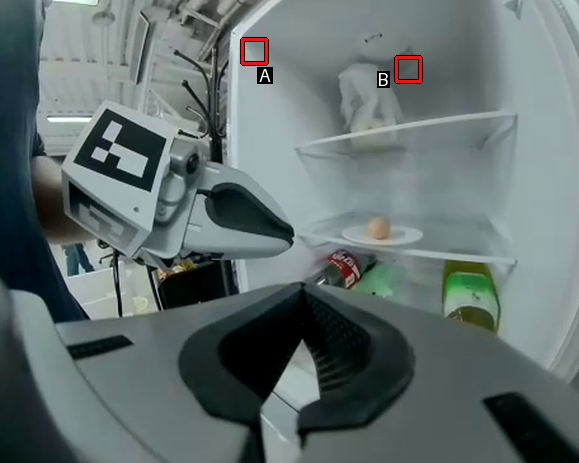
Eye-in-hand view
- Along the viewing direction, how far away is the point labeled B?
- approx. 328 millimetres
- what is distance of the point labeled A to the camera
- approx. 298 millimetres
